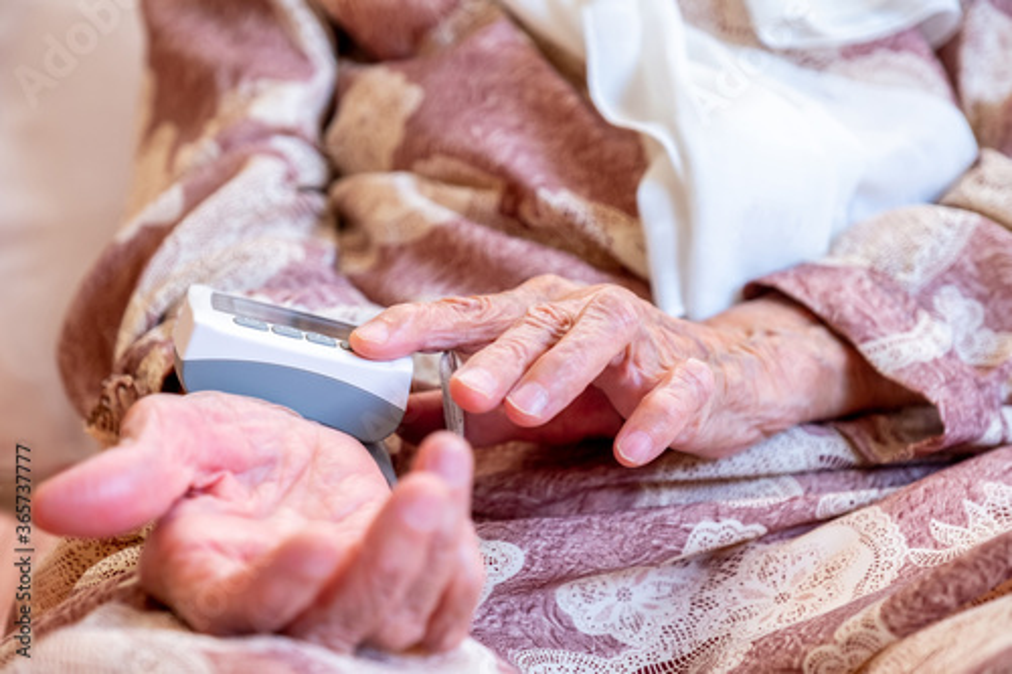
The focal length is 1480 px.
Operator: Estimate the distance from the camera to the blood pressure monitor at 288,363.
Robot: 0.412 m
Operator: I'd like the real length of the blood pressure monitor at 288,363, please.
Robot: 0.068 m
